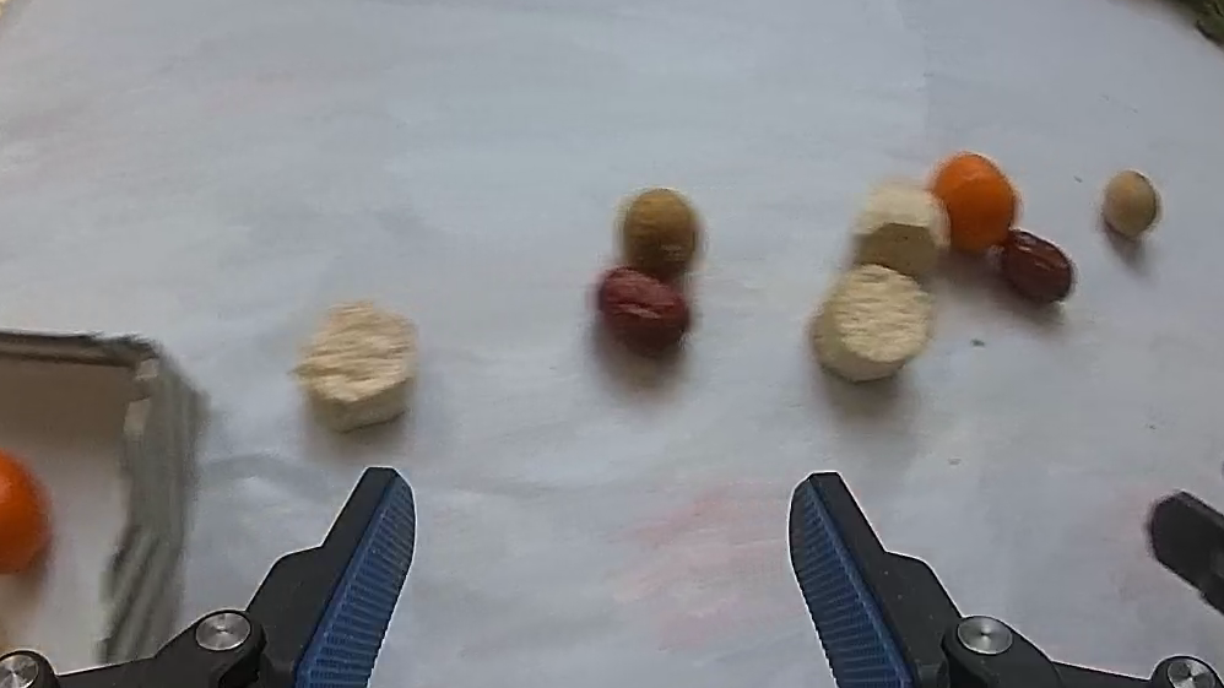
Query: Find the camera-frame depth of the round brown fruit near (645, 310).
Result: 19.0 centimetres.
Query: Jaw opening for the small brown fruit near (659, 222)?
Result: 2.1 centimetres.
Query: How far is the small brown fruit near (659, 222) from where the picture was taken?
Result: 19.7 centimetres.
